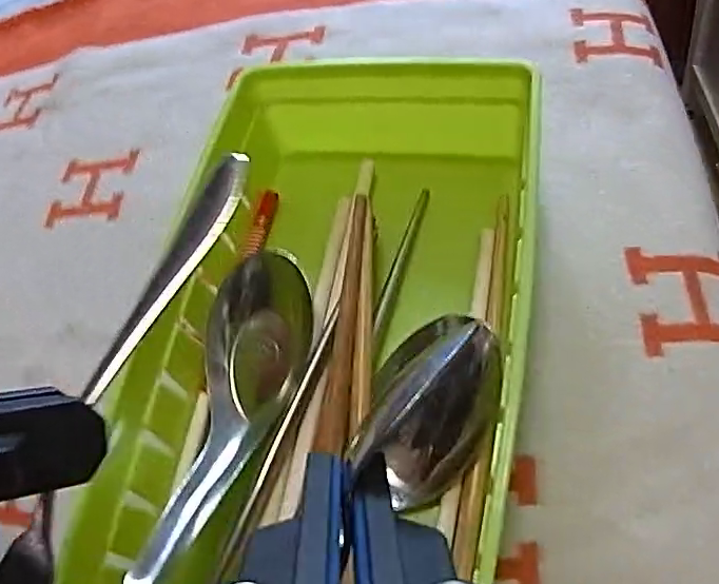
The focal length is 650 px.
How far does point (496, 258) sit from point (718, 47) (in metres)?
0.90

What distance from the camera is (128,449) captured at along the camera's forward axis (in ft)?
0.61

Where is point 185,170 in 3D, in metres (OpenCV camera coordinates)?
(-0.082, -0.057, 0.292)

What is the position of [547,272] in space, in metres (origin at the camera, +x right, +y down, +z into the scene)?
(0.068, -0.007, 0.227)

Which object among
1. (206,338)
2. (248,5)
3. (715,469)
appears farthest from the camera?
(248,5)

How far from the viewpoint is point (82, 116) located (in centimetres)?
33.5

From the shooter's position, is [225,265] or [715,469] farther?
[225,265]

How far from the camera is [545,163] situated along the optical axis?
252 mm

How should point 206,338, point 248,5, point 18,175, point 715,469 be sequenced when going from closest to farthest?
point 715,469, point 206,338, point 18,175, point 248,5

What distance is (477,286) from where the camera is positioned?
0.733 ft

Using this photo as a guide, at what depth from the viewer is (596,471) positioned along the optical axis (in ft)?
0.61

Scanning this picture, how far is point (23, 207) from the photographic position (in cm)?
30.7

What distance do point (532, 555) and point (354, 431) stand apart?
67 mm

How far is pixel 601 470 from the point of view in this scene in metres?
0.19

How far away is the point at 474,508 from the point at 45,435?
4.79 inches

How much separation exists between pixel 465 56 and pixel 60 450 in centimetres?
25.3

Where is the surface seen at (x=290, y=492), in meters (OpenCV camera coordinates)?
(-0.021, 0.061, 0.188)

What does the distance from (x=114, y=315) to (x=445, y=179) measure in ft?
0.48

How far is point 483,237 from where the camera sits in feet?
0.76

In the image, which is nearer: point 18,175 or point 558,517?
point 558,517

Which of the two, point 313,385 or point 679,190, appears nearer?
point 313,385

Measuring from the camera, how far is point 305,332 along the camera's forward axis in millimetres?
211

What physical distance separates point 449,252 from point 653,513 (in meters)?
0.12
